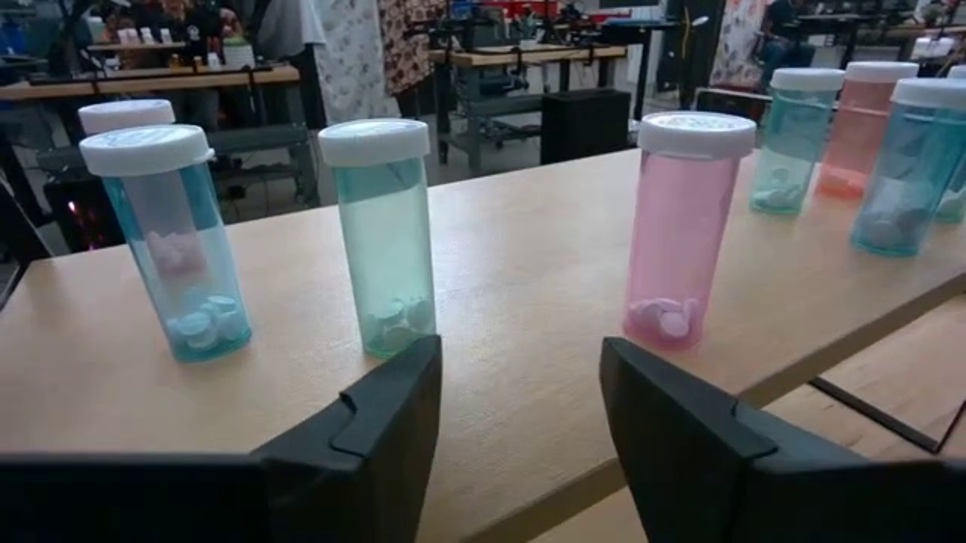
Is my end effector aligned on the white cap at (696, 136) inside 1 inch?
No.
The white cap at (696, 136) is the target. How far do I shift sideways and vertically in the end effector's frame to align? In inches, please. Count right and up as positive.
(1.6, 1.8)
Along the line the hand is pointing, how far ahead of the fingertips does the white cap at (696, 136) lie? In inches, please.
1.0
